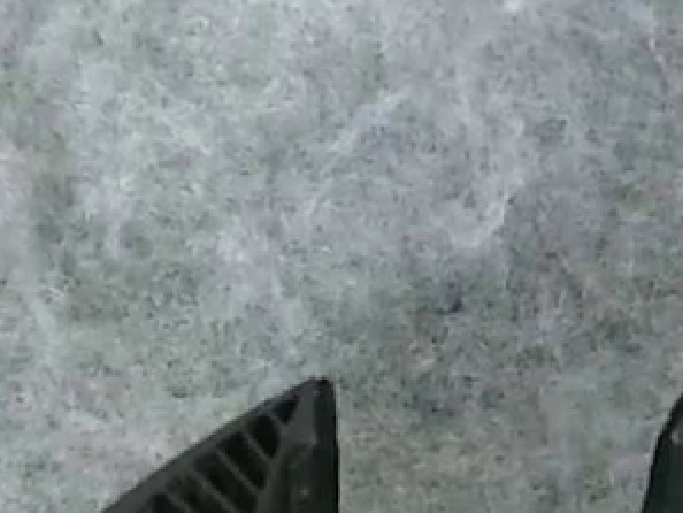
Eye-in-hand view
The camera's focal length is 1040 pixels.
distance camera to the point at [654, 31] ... 18.2 centimeters.
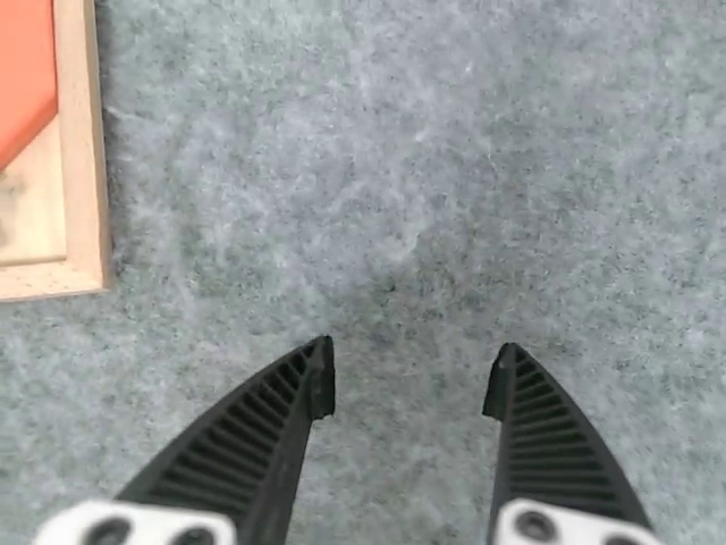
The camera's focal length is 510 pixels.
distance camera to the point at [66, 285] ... 15.5 centimeters.
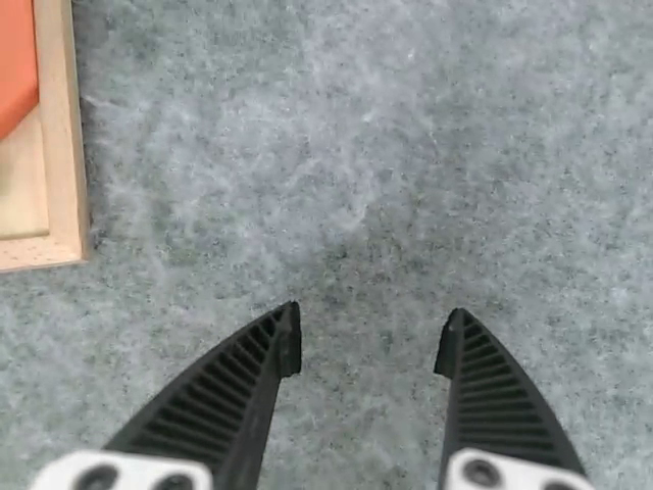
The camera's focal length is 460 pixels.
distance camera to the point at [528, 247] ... 18.1 centimeters.
